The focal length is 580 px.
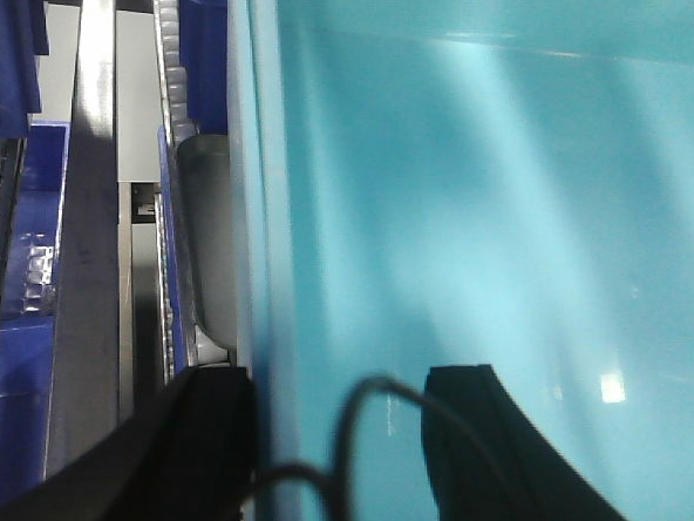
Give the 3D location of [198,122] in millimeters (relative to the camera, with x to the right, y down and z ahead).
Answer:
(-137, -127, 528)

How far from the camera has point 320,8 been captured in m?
0.223

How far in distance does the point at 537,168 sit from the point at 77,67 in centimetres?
44.7

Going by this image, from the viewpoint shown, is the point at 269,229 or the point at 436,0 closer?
the point at 269,229

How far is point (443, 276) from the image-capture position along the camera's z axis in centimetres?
22.3

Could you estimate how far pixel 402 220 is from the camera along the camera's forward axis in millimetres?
224

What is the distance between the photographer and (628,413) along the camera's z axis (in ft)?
0.718

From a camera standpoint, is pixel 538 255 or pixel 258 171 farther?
pixel 538 255

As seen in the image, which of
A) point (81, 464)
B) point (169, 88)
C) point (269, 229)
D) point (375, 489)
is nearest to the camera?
point (81, 464)

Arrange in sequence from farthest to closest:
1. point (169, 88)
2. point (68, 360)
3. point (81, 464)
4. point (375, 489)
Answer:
point (169, 88) > point (68, 360) > point (375, 489) > point (81, 464)

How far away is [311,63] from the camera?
23.1 centimetres

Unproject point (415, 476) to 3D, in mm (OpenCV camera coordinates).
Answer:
(26, 82, 226)

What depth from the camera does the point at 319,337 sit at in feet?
0.739

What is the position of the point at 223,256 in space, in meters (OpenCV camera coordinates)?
(-0.097, -0.003, 0.454)

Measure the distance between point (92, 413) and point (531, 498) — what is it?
0.298m

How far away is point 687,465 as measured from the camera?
0.217 m

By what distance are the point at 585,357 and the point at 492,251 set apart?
51mm

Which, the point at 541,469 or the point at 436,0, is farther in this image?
the point at 436,0

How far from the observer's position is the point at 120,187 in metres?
0.446

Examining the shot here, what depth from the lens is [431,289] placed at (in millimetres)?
223

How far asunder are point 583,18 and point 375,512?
21.2 centimetres

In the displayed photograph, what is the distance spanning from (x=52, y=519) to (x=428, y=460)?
0.203 ft

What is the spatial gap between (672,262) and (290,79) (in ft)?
0.558
